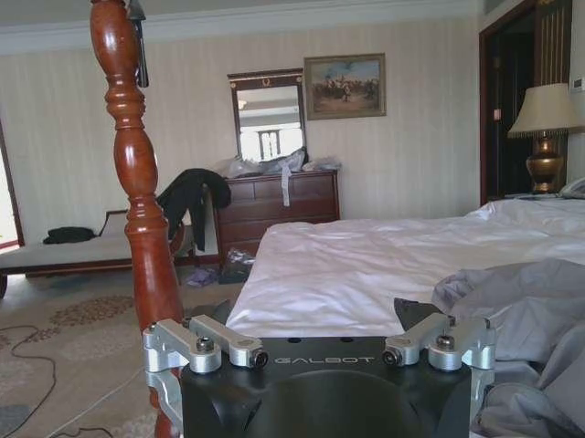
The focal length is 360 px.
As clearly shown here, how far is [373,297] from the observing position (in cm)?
79.4

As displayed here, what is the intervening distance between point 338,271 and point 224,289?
83.24 inches

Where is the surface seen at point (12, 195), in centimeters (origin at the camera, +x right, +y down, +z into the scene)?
(-297.2, -29.6, 376.4)

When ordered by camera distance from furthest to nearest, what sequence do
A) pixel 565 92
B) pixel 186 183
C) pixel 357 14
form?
pixel 357 14, pixel 186 183, pixel 565 92

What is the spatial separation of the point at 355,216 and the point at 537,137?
1.795 m

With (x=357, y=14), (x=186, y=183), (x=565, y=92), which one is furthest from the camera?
(x=357, y=14)

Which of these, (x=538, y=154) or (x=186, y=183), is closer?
(x=538, y=154)

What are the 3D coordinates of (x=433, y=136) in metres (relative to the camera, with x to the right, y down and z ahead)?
(1.452, -0.910, 3.734)

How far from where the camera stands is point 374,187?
380.5cm

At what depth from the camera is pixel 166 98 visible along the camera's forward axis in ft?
11.957

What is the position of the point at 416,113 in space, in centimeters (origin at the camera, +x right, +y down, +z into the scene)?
(125.9, -113.7, 369.9)

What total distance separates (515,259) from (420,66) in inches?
126.75

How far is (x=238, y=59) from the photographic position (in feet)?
11.826

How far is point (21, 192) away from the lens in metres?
3.763

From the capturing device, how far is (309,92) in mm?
3636

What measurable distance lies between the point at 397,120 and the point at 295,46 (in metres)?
1.272

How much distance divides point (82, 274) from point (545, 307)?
4.174m

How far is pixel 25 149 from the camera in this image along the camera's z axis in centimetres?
370.2

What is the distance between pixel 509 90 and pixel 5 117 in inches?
199.82

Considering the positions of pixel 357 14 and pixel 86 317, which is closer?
pixel 86 317

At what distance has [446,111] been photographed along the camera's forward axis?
3697mm

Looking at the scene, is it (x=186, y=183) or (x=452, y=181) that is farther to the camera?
(x=452, y=181)

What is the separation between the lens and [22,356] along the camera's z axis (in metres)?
2.026
